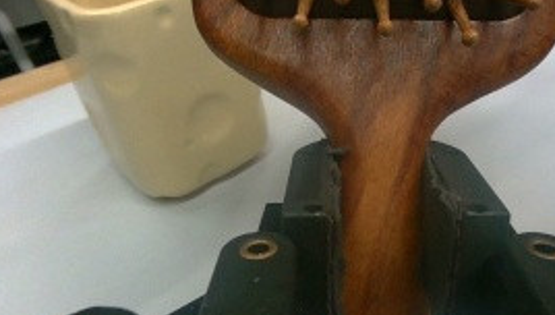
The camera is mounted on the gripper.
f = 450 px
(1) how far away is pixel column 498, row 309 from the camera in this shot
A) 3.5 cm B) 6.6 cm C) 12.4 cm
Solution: B) 6.6 cm
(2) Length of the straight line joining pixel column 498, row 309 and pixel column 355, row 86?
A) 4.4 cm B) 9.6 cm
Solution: A) 4.4 cm
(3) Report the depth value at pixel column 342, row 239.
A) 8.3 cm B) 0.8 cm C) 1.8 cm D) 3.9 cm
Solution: A) 8.3 cm
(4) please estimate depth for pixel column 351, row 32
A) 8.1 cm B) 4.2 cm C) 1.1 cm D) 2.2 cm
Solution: A) 8.1 cm
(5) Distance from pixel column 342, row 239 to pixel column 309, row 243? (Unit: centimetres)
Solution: 1.4 cm
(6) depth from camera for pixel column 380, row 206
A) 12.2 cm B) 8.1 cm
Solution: B) 8.1 cm
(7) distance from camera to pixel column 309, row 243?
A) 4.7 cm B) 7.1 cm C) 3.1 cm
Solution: B) 7.1 cm
